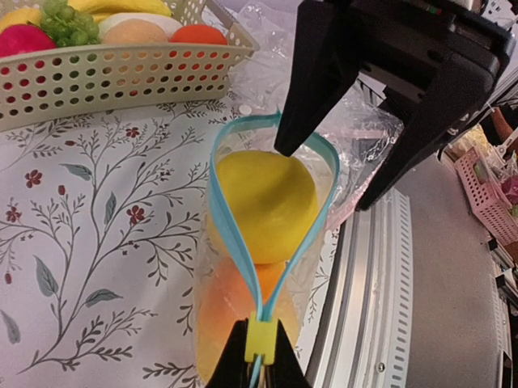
### What do the fingertips have to move, sideways, up/down and forward/back, to reach the basket at [70, 81]? (in m)
0.157 meters left, then 0.091 meters up, then 0.142 meters forward.

### Vertically, in the tool's frame, how far is it from the tool tip's line to the rounded yellow fruit at [269, 187]? (in m)
0.021 meters up.

### Advance the TCP 0.03 meters along its approach direction: would it remain short of the rounded yellow fruit at [269, 187]? Reply YES or NO.
YES.

### How far must the arm move sideways so the gripper is aligned with the rounded yellow fruit at [269, 187]? (in m)
0.006 meters right.

